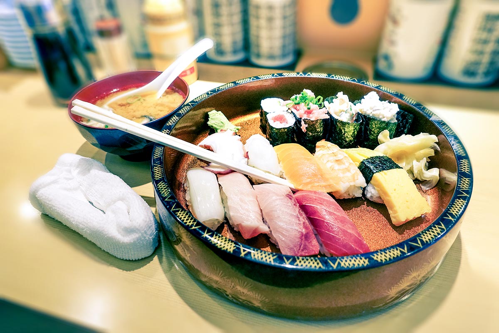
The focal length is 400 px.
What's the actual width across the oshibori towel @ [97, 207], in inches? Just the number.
2.1
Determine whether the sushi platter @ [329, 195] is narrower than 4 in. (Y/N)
N
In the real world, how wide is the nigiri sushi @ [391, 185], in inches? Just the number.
1.4
